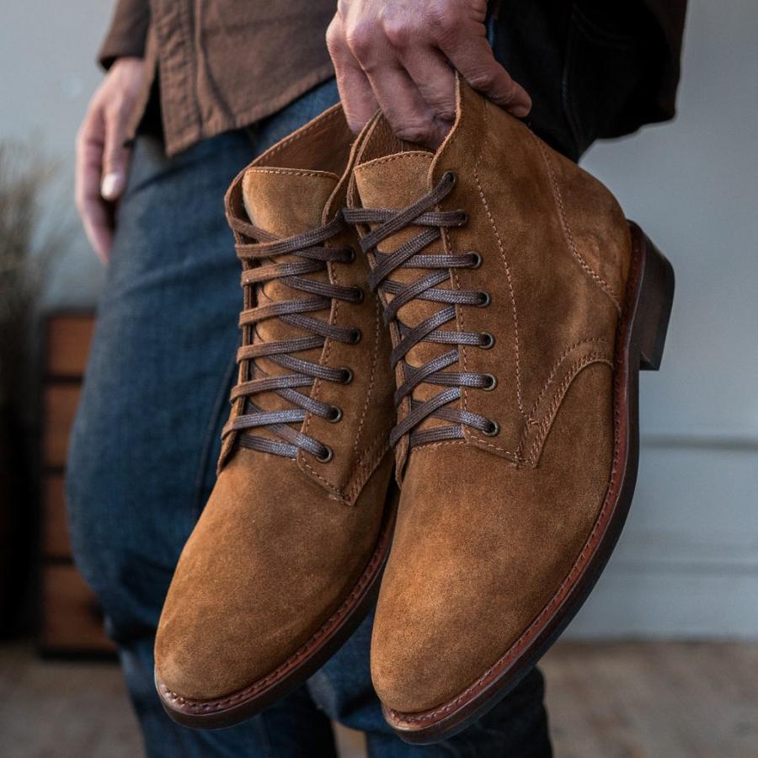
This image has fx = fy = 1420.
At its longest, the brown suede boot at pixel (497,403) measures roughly 270 mm.
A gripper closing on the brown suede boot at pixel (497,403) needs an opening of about 108 mm.
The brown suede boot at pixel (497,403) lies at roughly 641 mm from the camera.
